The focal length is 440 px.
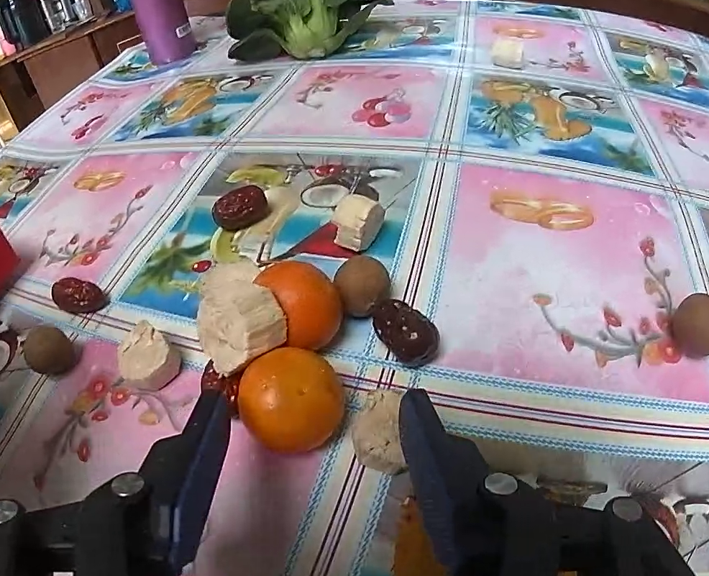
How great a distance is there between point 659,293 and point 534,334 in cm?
7.0

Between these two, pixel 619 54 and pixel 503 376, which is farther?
pixel 619 54

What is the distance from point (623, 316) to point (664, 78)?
328mm

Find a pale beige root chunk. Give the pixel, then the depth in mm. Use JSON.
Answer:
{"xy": [379, 439], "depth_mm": 130}

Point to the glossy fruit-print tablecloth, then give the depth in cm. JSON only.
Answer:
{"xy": [572, 286], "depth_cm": 17.3}

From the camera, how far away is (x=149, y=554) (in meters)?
0.060

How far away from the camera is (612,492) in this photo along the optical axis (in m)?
0.115

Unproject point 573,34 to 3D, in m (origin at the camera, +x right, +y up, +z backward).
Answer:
(0.239, 0.266, -0.373)

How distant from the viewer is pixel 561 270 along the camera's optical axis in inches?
7.09

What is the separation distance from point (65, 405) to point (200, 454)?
11.3 cm

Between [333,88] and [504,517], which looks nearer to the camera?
[504,517]

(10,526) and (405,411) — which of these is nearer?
(10,526)

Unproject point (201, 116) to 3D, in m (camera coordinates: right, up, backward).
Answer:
(-0.121, 0.138, -0.322)

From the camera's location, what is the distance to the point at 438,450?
0.301 feet

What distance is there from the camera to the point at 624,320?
6.25 inches

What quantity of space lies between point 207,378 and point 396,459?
6.9 cm

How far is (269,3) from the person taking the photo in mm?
332

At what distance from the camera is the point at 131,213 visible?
9.60 inches

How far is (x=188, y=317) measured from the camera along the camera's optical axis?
0.601ft
